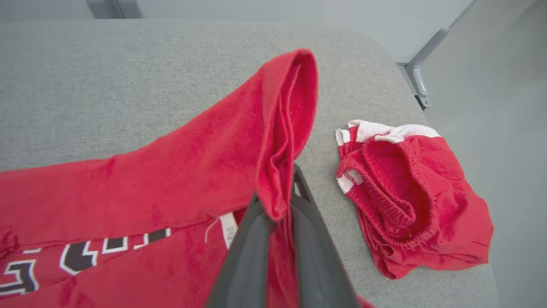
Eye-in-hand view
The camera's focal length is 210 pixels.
Operator: Which is farther out, the smaller bunched red-and-white cloth at column 410, row 196 or pixel column 356, row 47?
Robot: Pixel column 356, row 47.
Operator: Which is farther out, pixel column 197, row 72 or pixel column 133, row 284?
Robot: Pixel column 197, row 72.
Operator: Which is farther out, pixel column 54, row 272 or pixel column 146, row 35?
Robot: Pixel column 146, row 35.
Operator: Which is farther out, pixel column 144, row 258 or pixel column 306, row 164?
Robot: Pixel column 306, row 164.
Operator: how far away is pixel column 144, row 258 from the smaller bunched red-and-white cloth at column 410, row 196
In inches, please.
Robot: 9.0 inches.
